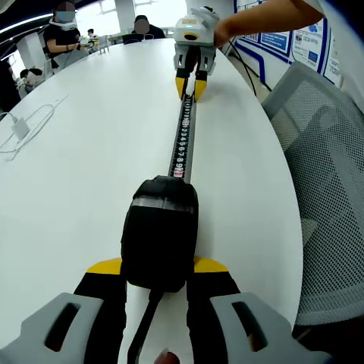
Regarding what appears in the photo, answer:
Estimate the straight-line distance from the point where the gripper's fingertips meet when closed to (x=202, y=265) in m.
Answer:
0.031

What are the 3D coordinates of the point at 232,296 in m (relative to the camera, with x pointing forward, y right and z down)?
(0.063, 0.027, 0.056)

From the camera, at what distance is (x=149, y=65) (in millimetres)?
506

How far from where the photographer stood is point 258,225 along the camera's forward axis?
175 millimetres

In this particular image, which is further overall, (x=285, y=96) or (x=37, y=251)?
(x=285, y=96)

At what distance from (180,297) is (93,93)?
514 mm

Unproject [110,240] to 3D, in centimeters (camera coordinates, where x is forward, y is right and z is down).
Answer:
(15.8, -7.9, 6.6)

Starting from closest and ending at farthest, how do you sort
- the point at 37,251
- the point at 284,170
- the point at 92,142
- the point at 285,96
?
the point at 37,251
the point at 284,170
the point at 92,142
the point at 285,96

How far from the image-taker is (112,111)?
0.300m

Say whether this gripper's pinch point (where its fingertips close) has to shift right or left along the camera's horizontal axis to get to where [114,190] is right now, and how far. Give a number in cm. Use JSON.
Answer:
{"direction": "left", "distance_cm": 7.6}

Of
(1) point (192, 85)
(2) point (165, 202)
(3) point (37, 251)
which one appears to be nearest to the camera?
(2) point (165, 202)

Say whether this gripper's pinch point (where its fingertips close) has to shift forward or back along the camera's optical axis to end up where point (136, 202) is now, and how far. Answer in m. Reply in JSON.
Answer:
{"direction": "back", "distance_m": 0.029}

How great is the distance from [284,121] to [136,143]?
12.20 inches

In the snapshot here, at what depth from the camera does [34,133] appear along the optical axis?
27.9 centimetres

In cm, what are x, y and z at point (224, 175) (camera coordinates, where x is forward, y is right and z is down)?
(21.1, 5.8, -0.9)

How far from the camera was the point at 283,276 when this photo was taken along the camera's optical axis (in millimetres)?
140

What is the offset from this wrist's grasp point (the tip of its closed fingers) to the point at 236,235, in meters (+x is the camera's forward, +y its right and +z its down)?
(0.055, 0.074, -0.001)

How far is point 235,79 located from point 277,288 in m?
0.534

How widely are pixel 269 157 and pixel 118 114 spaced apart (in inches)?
11.68

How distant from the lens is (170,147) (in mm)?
236

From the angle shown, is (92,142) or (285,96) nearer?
(92,142)

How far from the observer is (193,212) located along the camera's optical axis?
90 mm

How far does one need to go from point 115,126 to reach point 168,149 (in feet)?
0.403

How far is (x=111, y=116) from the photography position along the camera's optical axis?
28.8 cm

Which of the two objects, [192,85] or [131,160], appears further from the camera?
[192,85]

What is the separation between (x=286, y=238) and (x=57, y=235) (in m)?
0.296

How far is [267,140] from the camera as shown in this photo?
0.838ft
